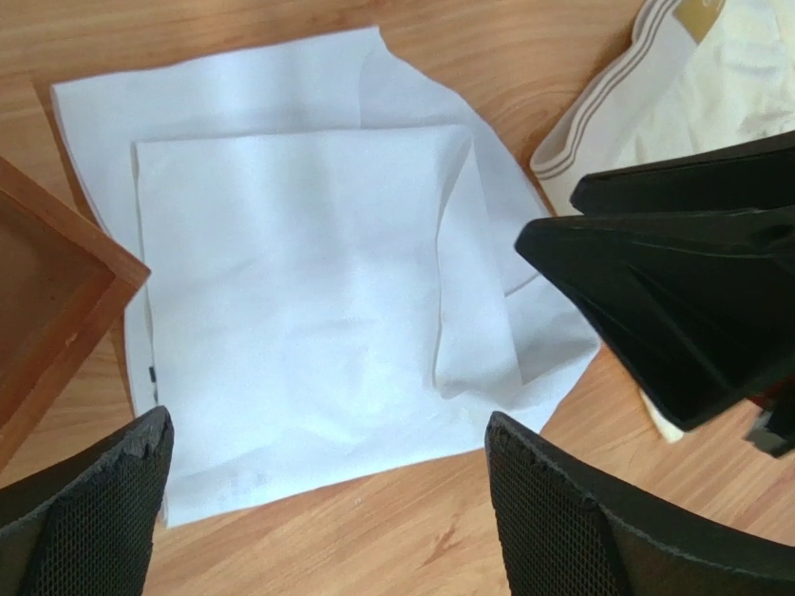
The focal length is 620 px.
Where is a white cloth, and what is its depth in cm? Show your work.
Position in the image: (303, 179)
Edge pixels: (278, 46), (391, 467)
Span in pixels = √((391 - 278)² + (467 - 46)²) = 436 px
Physical span ≈ 17.6 cm
Distance from the camera = focal length × physical span / span in pixels = 620 × 17.6 / 436 = 25.0 cm
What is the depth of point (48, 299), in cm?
19.5
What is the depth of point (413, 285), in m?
0.266
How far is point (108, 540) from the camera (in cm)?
10.8
